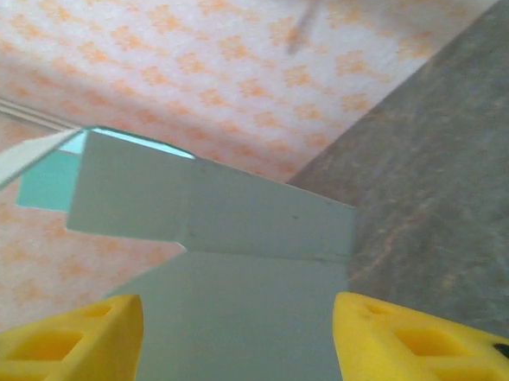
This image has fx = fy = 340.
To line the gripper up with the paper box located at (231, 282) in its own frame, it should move 0.1 in to the left and 1.6 in down.
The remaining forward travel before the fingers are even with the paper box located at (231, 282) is 2.2 in.
